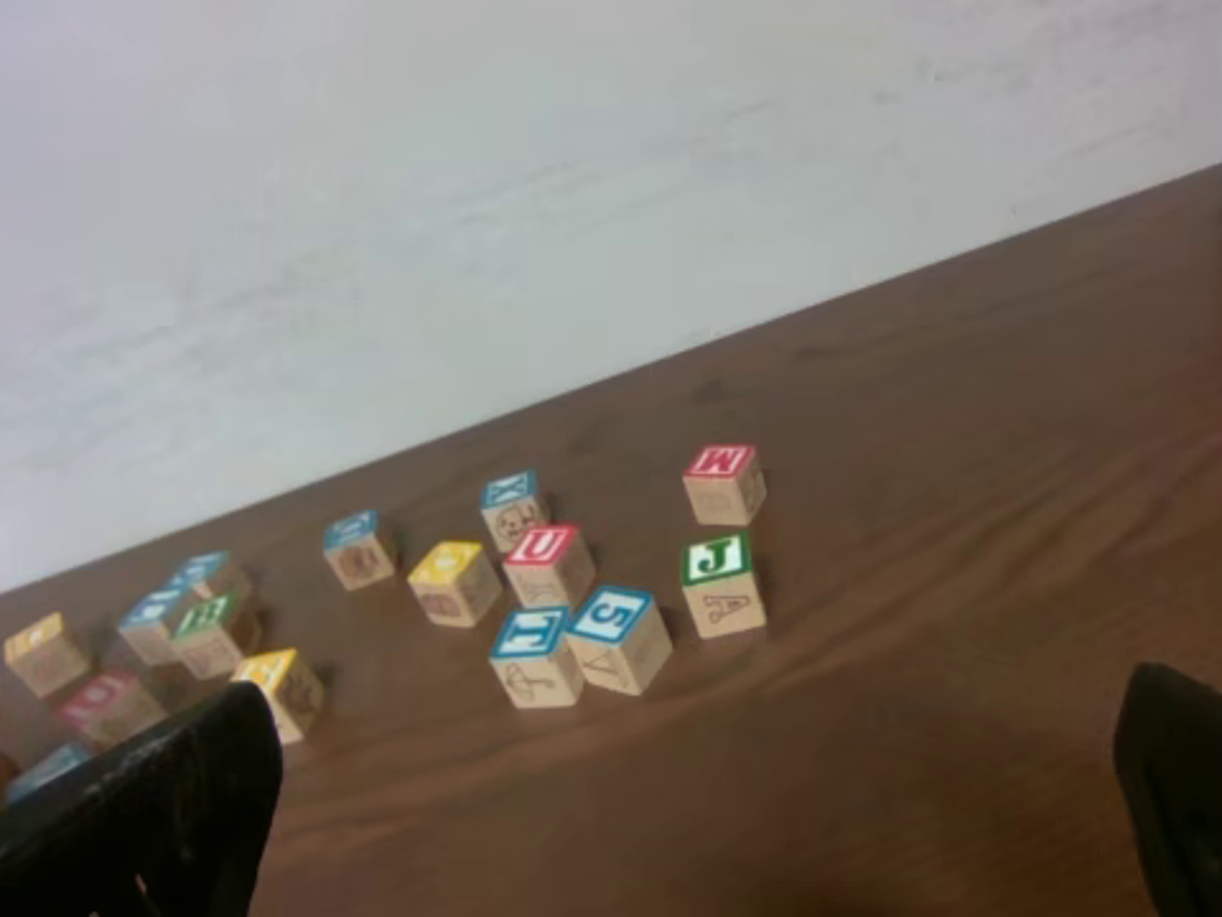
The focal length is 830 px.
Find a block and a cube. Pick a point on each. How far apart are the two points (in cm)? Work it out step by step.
Block: pixel (619, 638), depth ≈ 32.8 cm
Cube: pixel (721, 582), depth ≈ 34.3 cm
Gap in the image plane ≈ 4.6 cm
Depth gap = 34.3 − 32.8 = 1.5 cm
Distance = √(gap in the image plane² + depth gap²) = √(4.6² + 1.5²) = 4.8 cm
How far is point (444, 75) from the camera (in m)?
0.517
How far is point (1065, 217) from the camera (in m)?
0.637
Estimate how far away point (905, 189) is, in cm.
60.9
